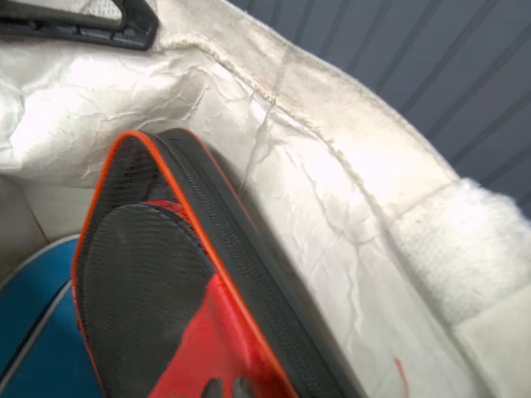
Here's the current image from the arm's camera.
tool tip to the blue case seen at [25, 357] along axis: 104 mm.
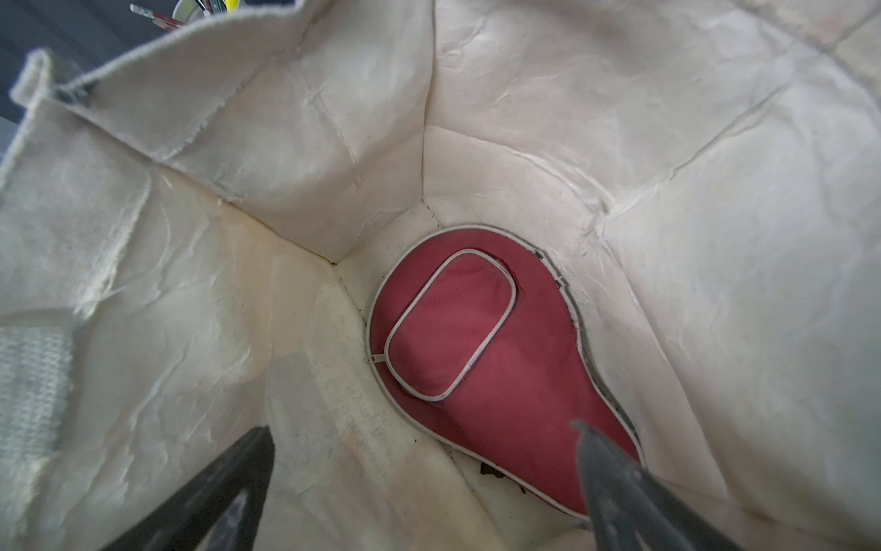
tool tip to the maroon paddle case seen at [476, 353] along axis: 169 mm.
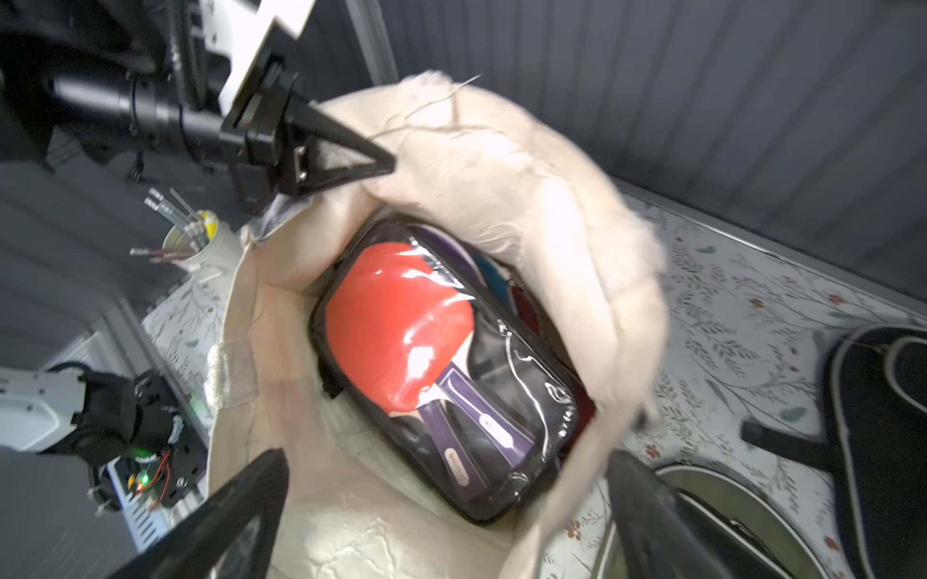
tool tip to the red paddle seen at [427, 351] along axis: 201 mm.
